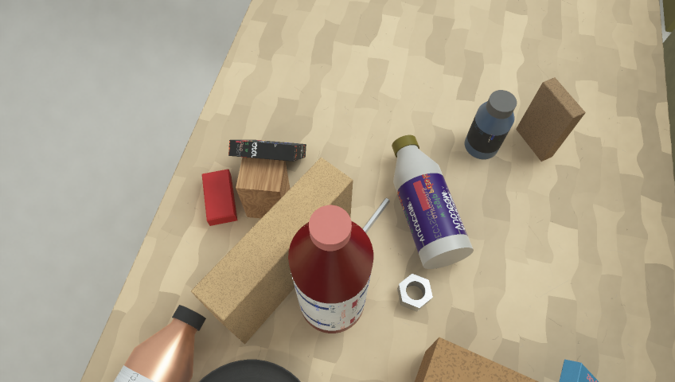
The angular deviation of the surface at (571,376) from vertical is 46°.
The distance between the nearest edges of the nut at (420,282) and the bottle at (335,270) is 3.7 centimeters.
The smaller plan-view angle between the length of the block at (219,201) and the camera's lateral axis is 78°.
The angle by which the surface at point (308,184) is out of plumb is 90°.
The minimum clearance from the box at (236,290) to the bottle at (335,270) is 0.5 centimeters.
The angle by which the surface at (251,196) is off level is 90°.
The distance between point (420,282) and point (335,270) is 18.0 centimeters.
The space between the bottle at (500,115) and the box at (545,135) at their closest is 3.1 centimeters.
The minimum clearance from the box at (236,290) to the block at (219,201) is 6.3 centimeters.
